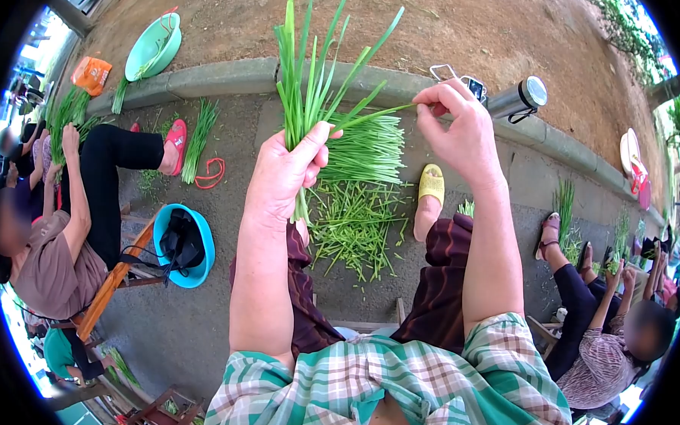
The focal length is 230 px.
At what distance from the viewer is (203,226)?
2.366 ft

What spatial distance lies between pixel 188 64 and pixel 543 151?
1552mm

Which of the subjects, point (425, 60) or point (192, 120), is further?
point (192, 120)

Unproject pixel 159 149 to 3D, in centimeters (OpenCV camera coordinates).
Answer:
(-65.3, -21.9, 63.2)

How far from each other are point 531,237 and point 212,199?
1344 millimetres

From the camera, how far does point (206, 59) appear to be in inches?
26.33

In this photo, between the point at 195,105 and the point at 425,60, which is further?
the point at 195,105

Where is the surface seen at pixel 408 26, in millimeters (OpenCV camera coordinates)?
(260, -712, 656)

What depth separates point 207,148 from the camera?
798 mm

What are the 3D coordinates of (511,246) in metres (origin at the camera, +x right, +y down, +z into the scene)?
(0.211, 0.045, 0.230)

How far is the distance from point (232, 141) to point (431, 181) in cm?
73.7

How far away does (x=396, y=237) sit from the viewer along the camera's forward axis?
793 millimetres

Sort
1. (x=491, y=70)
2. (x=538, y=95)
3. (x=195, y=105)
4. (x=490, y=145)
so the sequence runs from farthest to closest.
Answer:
(x=195, y=105) → (x=491, y=70) → (x=538, y=95) → (x=490, y=145)

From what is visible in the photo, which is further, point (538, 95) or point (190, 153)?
point (190, 153)

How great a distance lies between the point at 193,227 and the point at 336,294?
59.2 centimetres

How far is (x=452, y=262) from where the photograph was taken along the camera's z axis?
395mm

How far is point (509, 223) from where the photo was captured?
227 mm

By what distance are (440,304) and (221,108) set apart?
0.961 meters

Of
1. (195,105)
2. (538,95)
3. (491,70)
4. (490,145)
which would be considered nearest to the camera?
(490,145)

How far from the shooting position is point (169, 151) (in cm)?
72.9

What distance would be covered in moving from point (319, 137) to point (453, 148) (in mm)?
150

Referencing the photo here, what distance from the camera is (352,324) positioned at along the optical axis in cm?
72.5

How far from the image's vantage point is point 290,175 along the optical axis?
232 mm
